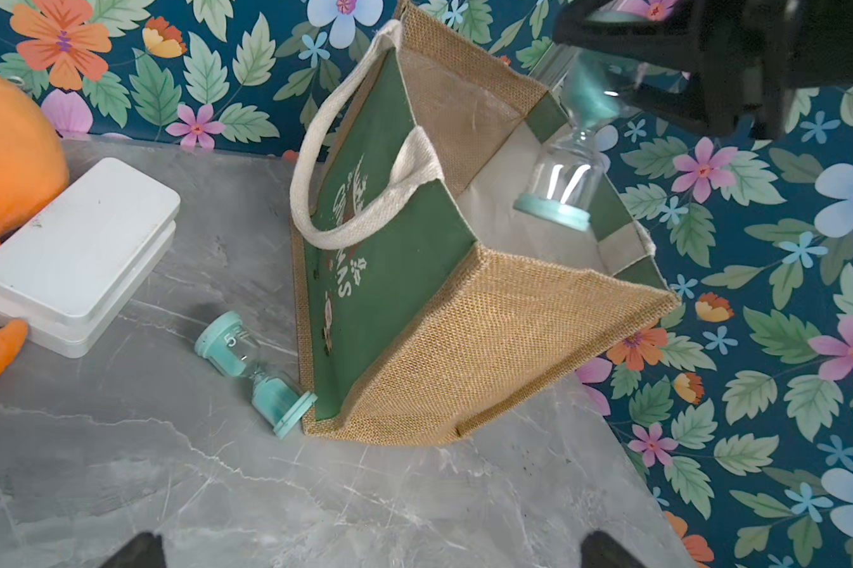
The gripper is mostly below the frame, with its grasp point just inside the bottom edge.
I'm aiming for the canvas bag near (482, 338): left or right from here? right
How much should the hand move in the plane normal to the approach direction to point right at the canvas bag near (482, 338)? 0.07 metres right, 0.05 metres down
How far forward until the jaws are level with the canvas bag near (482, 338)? 0.18 metres
